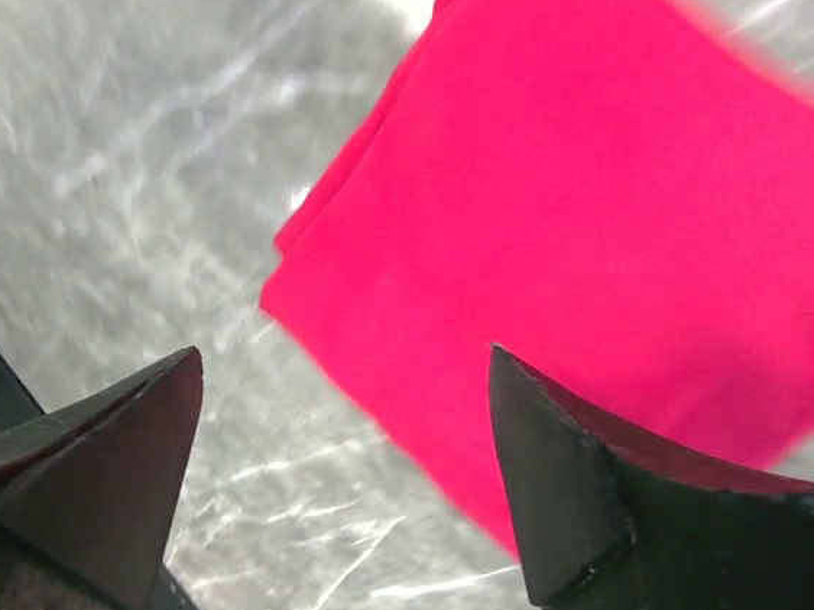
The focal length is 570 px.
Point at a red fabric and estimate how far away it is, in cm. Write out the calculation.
Pixel: (577, 191)
Edge pixels: (425, 468), (751, 65)
Span in pixels = sqrt((751 - 425)^2 + (468 - 65)^2) = 518 px
Real span ≈ 21.1 cm
Distance from the camera = focal length * real span / span in pixels = 570 * 21.1 / 518 = 23.2 cm
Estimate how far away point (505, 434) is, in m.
0.133
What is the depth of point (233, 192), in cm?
29.8
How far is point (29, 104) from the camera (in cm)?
34.3
